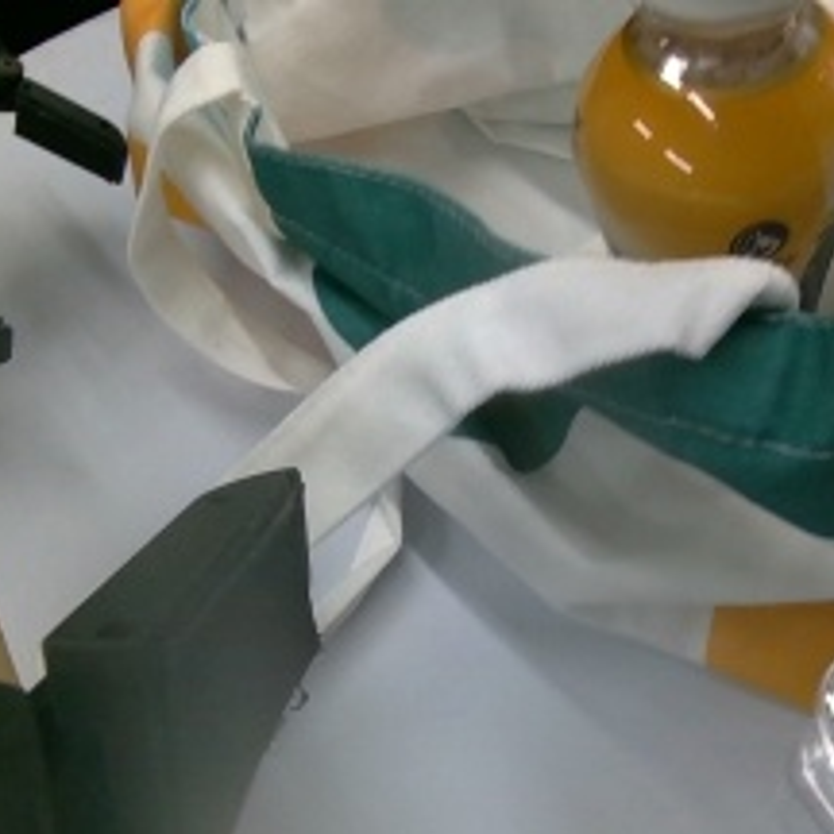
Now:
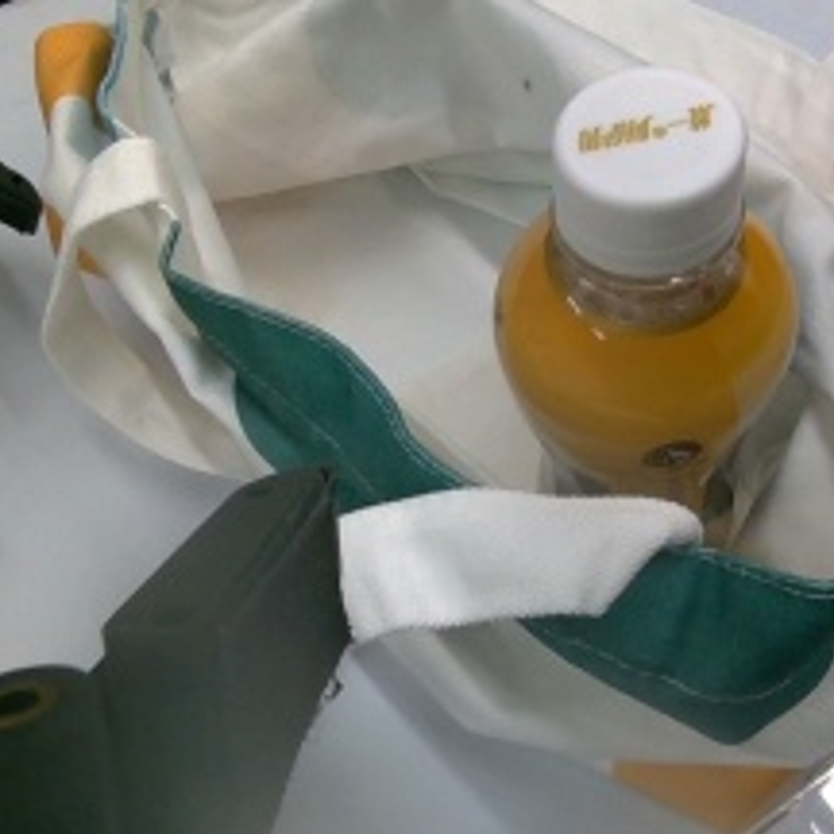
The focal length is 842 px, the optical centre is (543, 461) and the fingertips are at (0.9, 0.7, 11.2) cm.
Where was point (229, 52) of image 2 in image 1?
[299, 0]
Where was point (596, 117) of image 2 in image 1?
out of view
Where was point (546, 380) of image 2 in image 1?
[628, 176]
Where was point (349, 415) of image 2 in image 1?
[431, 248]
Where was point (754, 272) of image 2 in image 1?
[833, 49]
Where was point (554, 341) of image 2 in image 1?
[634, 126]
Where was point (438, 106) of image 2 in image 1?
[498, 39]
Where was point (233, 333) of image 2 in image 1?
[314, 201]
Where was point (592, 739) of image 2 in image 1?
[687, 581]
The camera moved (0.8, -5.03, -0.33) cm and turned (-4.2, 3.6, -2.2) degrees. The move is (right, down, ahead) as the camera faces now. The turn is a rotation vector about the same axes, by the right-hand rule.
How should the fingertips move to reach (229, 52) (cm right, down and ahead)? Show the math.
Match in image 1: (299, 0)
Lens distortion: small
With the camera's turn undone = (299, 0) rotated by (4.2, -3.6, 2.2) degrees = (248, -105)
Disparity in y = -105 - 52 = -157 px
Pixels from centre = -105 - 461 = -566 px
Depth = (focal length · move down - pixels from centre · move ahead) / disparity = (842 · (-5.03) - (-566) · (-0.33)) / (-157) = (-4235.26 - 186.78) / (-157) = -4422.04 / (-157) = 28.2 cm
Right of the camera = (x - centre x) · depth / focal length = (229 - 543) · 28.2 / 842 = -10.5 cm
Down from the camera = (y - centre y) · depth / focal length = (52 - 461) · 28.2 / 842 = -13.7 cm
Offset = (right, down, depth) - fingertips = (-10.5, -13.7, 28.2) - (0.9, 0.7, 11.2) = (-11.4, -14.4, 17.0) cm
Between the fingers? no
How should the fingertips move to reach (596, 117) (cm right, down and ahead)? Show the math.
Match in image 1: out of view, so can't triangulate
Depth ≈ 12.6 cm
Right of the camera = (x - centre x) · depth / focal length = (596 - 543) · 12.6 / 842 = 0.8 cm
Down from the camera = (y - centre y) · depth / focal length = (117 - 461) · 12.6 / 842 = -5.1 cm
Offset = (right, down, depth) - fingertips = (0.8, -5.1, 12.6) - (0.9, 0.7, 11.2) = (-0.1, -5.8, 1.4) cm
Between the fingers? no
